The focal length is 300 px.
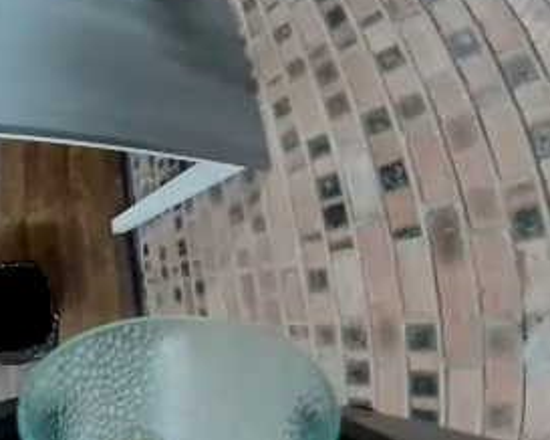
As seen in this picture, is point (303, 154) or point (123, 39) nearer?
point (123, 39)

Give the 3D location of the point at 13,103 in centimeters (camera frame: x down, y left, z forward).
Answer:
(-16.2, 31.9, 28.2)

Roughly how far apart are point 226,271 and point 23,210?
2.524 feet

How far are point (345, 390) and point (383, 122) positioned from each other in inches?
18.99

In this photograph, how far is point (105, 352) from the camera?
0.08 meters

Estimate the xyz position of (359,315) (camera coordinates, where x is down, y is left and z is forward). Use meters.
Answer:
(0.166, -0.156, 0.542)

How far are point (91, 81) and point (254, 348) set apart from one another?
462 millimetres

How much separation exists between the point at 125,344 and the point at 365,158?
52.8cm

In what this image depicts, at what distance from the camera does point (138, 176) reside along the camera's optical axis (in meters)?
1.09

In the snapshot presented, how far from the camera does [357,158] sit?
1.829 ft

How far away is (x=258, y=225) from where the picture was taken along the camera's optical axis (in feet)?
2.27

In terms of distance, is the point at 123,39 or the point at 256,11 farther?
the point at 256,11

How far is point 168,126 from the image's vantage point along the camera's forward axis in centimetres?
47.3

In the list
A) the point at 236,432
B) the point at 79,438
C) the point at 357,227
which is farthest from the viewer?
the point at 357,227

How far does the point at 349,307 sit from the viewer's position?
0.55 m

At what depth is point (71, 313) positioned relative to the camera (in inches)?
33.90

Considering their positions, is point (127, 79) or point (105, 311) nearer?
point (127, 79)

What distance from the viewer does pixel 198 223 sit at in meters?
0.83

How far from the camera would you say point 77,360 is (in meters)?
0.07

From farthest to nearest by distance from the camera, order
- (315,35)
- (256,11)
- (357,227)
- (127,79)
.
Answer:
(256,11), (315,35), (357,227), (127,79)

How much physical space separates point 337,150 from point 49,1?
56.3 centimetres

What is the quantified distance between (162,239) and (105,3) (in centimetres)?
69.6

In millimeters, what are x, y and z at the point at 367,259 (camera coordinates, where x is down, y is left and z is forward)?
(66, -162, 539)
